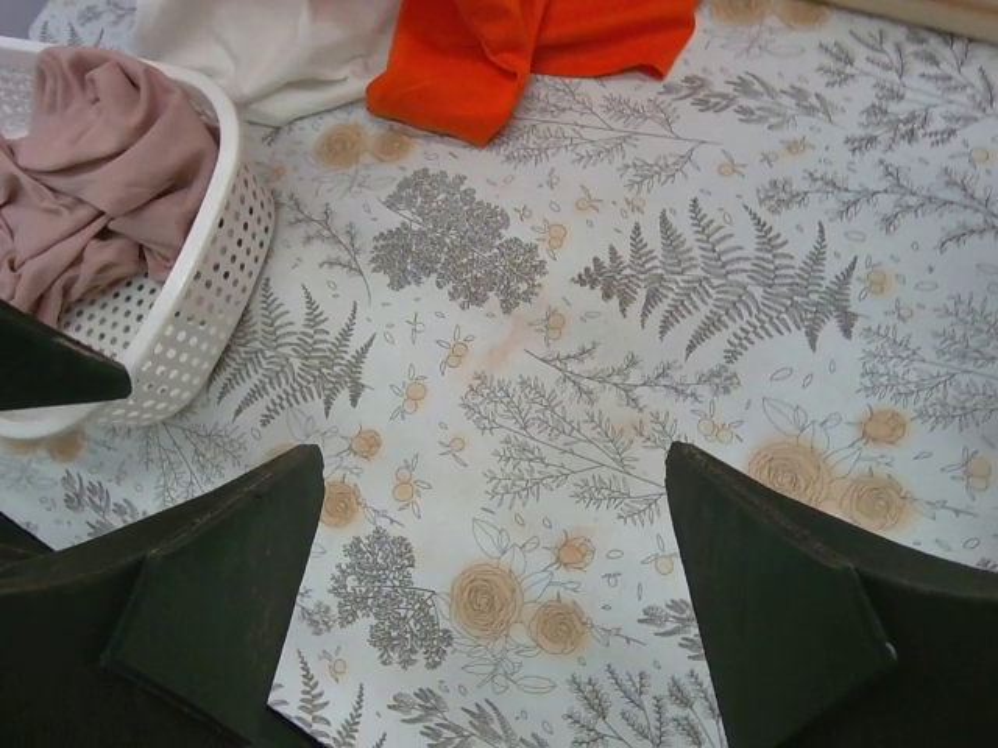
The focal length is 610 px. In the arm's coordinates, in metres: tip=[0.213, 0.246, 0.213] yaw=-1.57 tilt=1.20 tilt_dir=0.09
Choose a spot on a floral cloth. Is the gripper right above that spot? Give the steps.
Floral cloth: pixel (733, 256)
Going straight down, the gripper lands at: (584, 526)
Gap right in the image ~ 0.093 m
Gap up in the image ~ 0.151 m
Image right, in the arm's axes = (cos(yaw), sin(yaw)) = (cos(-1.57), sin(-1.57)) = (0.001, -1.000)
Image up, in the arm's axes = (-sin(yaw), cos(yaw)) = (1.000, 0.001)
Move = gap right * image right + gap up * image up = 0.093 * (0.001, -1.000) + 0.151 * (1.000, 0.001) = (0.151, -0.093) m
Target = tip + move = (0.213, 0.246) + (0.151, -0.093) = (0.364, 0.153) m
Length of the move = sqrt(0.151**2 + (-0.093)**2) = 0.177 m
Lined up (within 0.02 m)? 0.177 >= 0.02, so no
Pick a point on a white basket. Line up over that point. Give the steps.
White basket: pixel (167, 331)
Going straight down, the gripper lands at: (584, 526)
Gap right in the image ~ -0.212 m
Gap up in the image ~ 0.099 m
Image right, in the arm's axes = (cos(yaw), sin(yaw)) = (cos(-1.57), sin(-1.57)) = (0.001, -1.000)
Image up, in the arm's axes = (-sin(yaw), cos(yaw)) = (1.000, 0.001)
Move = gap right * image right + gap up * image up = -0.212 * (0.001, -1.000) + 0.099 * (1.000, 0.001) = (0.099, 0.212) m
Target = tip + move = (0.213, 0.246) + (0.099, 0.212) = (0.312, 0.458) m
Length of the move = sqrt(0.099**2 + 0.212**2) = 0.234 m
Lined up before moving (within 0.02 m)? 0.234 >= 0.02, so no
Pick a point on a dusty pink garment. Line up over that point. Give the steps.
Dusty pink garment: pixel (105, 179)
Going straight down, the gripper lands at: (584, 526)
Gap right in the image ~ -0.271 m
Gap up in the image ~ 0.201 m
Image right, in the arm's axes = (cos(yaw), sin(yaw)) = (cos(-1.57), sin(-1.57)) = (0.001, -1.000)
Image up, in the arm's axes = (-sin(yaw), cos(yaw)) = (1.000, 0.001)
Move = gap right * image right + gap up * image up = -0.271 * (0.001, -1.000) + 0.201 * (1.000, 0.001) = (0.201, 0.271) m
Target = tip + move = (0.213, 0.246) + (0.201, 0.271) = (0.414, 0.517) m
Length of the move = sqrt(0.201**2 + 0.271**2) = 0.337 m
Lined up before moving (within 0.02 m)? 0.337 >= 0.02, so no
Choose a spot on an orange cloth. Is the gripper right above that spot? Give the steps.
Orange cloth: pixel (462, 58)
Going straight down, the gripper lands at: (584, 526)
Gap right in the image ~ -0.061 m
Gap up in the image ~ 0.289 m
Image right, in the arm's axes = (cos(yaw), sin(yaw)) = (cos(-1.57), sin(-1.57)) = (0.001, -1.000)
Image up, in the arm's axes = (-sin(yaw), cos(yaw)) = (1.000, 0.001)
Move = gap right * image right + gap up * image up = -0.061 * (0.001, -1.000) + 0.289 * (1.000, 0.001) = (0.289, 0.061) m
Target = tip + move = (0.213, 0.246) + (0.289, 0.061) = (0.502, 0.307) m
Length of the move = sqrt(0.289**2 + 0.061**2) = 0.295 m
Lined up (within 0.02 m)? 0.295 >= 0.02, so no
